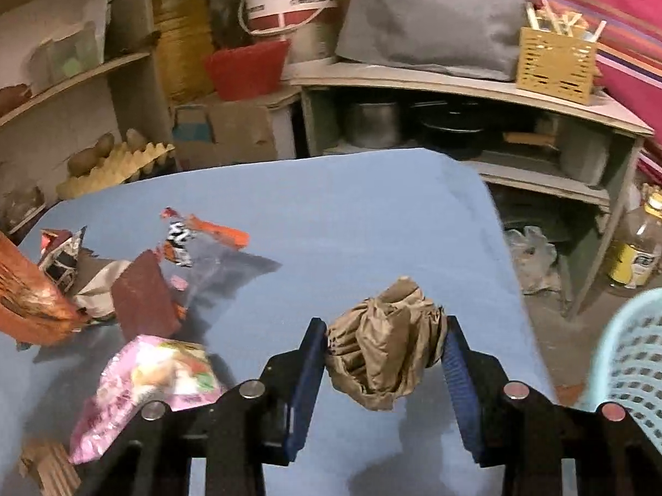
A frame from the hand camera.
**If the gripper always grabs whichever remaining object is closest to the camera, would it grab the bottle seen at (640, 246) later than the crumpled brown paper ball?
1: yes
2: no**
1

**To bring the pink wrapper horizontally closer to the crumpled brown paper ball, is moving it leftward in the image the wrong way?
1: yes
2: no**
1

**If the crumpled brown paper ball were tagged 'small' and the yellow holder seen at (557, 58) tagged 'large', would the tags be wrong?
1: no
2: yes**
1

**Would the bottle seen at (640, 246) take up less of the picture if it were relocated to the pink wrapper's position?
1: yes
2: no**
2

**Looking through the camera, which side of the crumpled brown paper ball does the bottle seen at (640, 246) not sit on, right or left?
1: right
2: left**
2

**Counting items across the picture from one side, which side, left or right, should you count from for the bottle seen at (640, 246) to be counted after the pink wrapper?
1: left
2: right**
1

